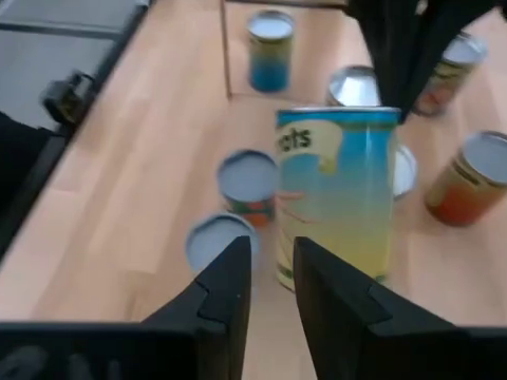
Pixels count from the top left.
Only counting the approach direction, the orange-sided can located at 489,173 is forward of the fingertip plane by 225 millimeters.
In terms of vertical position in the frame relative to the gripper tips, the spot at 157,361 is further down.
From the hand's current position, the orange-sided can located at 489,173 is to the right.
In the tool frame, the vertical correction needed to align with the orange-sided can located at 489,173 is 47 millimeters down.
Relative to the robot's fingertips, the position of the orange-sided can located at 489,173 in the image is higher.
